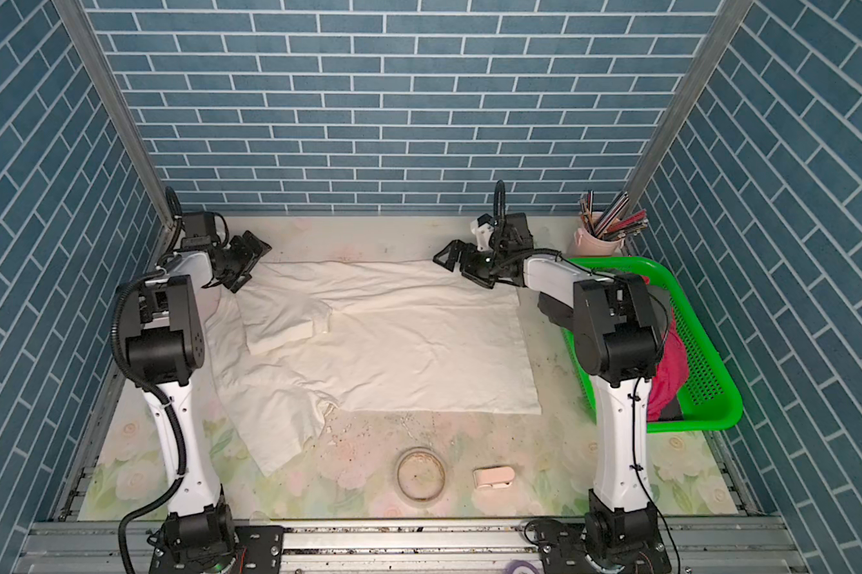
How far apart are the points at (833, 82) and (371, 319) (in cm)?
85.1
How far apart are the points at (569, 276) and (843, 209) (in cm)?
39.5
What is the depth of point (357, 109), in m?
1.03
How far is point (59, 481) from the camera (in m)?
0.85
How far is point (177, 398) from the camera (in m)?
0.62
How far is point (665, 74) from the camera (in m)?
0.98
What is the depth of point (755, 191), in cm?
83.5
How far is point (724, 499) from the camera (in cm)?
81.3
